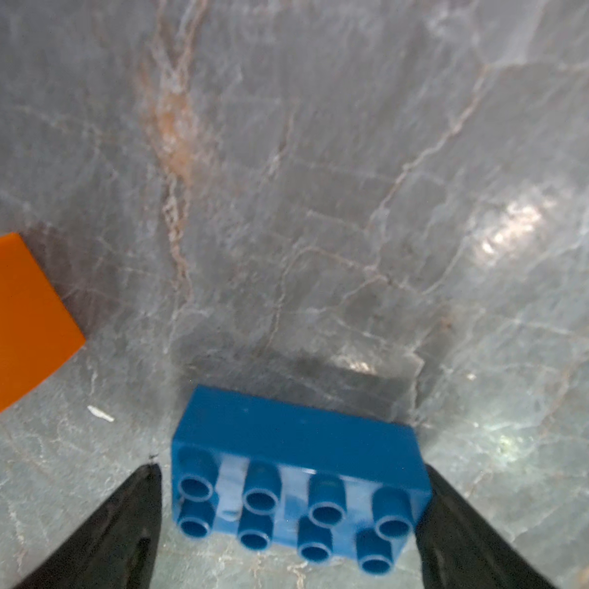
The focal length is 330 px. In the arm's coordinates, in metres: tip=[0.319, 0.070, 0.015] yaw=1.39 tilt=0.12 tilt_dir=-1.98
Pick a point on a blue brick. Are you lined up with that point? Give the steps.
Blue brick: pixel (298, 438)
Going straight down, the gripper lands at: (288, 482)
Offset right in the picture: about 0.003 m
Offset up in the picture: about 0.020 m
Picture right, in the arm's axes = (cos(yaw), sin(yaw)) = (cos(1.39), sin(1.39)) = (0.180, 0.984)
Picture up, in the arm's axes = (-sin(yaw), cos(yaw)) = (-0.984, 0.180)
Move = offset right * picture right + offset up * picture up = 0.003 * (0.180, 0.984) + 0.020 * (-0.984, 0.180) = (-0.019, 0.007) m
Goal = tip + move = (0.319, 0.070) + (-0.019, 0.007) = (0.300, 0.077) m
Distance to move = sqrt((-0.019)^2 + 0.007^2) = 0.02025 m
Lined up (within 0.02 m)? 0.02025 >= 0.02, so no
